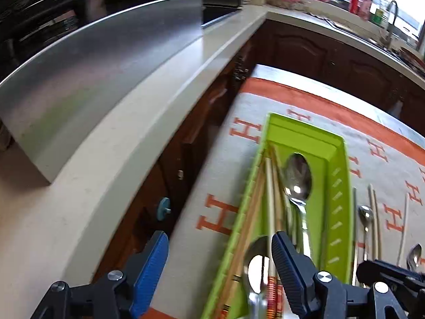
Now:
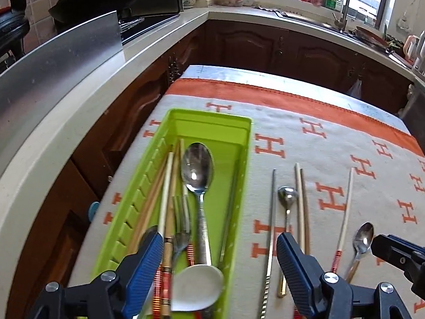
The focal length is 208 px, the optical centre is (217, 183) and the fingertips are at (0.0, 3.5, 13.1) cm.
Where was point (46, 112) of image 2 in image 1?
[127, 89]
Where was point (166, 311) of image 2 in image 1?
out of view
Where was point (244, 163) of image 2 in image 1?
[342, 182]
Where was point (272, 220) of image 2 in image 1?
[356, 236]
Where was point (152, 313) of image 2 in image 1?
out of view
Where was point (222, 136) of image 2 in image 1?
[313, 149]
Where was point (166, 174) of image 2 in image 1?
[267, 181]
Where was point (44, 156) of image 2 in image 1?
[142, 144]
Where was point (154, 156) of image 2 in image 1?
[259, 162]
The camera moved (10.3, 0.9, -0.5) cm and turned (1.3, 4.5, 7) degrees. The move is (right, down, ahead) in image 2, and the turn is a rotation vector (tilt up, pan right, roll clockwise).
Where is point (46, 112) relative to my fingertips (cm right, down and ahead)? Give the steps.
In image 1: (127, 89)
Lens distortion: too large to triangulate
Depth: about 19.0 cm
Right of the camera: about -22.3 cm
Down from the camera: about -9.2 cm
Offset = (right, down, depth) - fingertips = (-22.3, -9.2, 19.0) - (0.0, 3.5, 13.1) = (-22.3, -12.7, 5.9) cm
If I closed now, would that point be between the fingertips? no
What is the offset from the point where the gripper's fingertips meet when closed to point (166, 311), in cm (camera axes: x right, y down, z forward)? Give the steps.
In image 1: out of view, so can't triangulate
Depth: about 15.2 cm
Right of the camera: about -4.4 cm
Down from the camera: about 11.2 cm
Offset = (right, down, depth) - fingertips = (-4.4, 11.2, 15.2) - (0.0, 3.5, 13.1) = (-4.4, 7.7, 2.1) cm
If I closed now, would that point be between the fingertips? no
